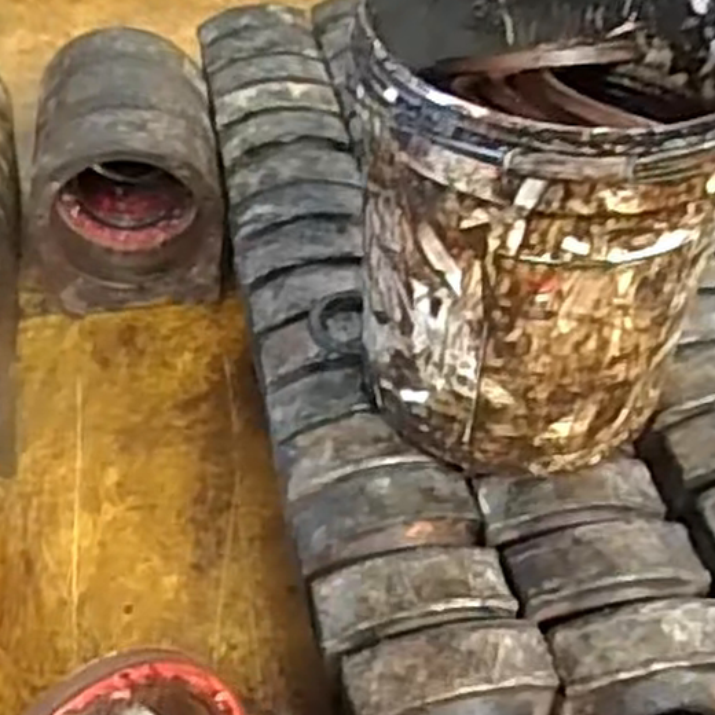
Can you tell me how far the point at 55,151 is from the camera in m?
1.170

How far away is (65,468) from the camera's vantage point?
3.644 ft

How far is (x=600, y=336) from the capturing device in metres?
0.750

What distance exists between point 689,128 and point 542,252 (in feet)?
0.389

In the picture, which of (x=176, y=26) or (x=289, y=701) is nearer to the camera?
(x=289, y=701)

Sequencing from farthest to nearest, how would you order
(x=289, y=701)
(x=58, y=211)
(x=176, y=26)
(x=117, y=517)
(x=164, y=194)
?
(x=176, y=26), (x=164, y=194), (x=58, y=211), (x=117, y=517), (x=289, y=701)

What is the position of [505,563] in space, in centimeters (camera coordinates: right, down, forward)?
(12.2, 17.0, 83.7)

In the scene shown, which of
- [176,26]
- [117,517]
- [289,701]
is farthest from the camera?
[176,26]

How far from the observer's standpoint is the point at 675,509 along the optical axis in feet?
2.986

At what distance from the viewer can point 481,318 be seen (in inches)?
29.54

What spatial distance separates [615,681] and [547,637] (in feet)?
0.207

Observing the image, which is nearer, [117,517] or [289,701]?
[289,701]

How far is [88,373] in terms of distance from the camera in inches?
48.05

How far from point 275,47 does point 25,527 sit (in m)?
0.703

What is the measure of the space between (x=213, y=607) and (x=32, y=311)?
0.500m

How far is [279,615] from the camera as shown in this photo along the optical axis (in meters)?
0.992

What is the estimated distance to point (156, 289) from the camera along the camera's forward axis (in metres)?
1.253

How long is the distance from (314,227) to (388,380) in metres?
0.305

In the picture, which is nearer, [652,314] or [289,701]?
[652,314]

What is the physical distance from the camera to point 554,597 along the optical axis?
802mm

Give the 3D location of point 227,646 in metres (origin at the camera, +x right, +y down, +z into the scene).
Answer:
(-0.126, 0.280, 0.968)

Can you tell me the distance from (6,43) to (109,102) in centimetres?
62.8

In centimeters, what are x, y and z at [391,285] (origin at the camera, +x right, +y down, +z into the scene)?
(2.6, -5.5, 80.7)
